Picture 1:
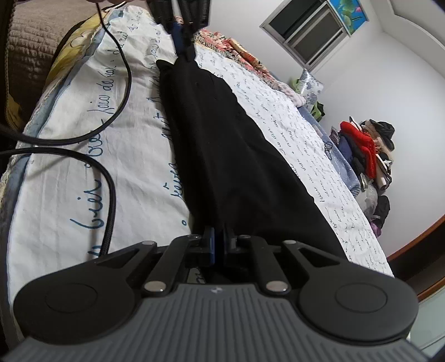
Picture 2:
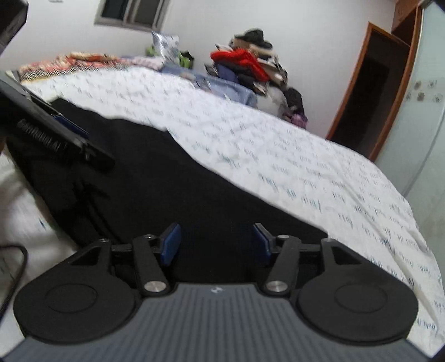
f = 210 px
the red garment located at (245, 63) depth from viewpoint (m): 1.982
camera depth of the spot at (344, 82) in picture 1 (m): 2.592
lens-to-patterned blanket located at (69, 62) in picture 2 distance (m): 0.999
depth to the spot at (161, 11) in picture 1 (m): 0.212
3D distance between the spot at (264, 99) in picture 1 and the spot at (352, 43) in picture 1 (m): 3.123
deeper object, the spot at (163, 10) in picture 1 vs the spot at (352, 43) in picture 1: spot at (352, 43) in picture 1
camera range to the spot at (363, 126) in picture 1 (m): 2.097
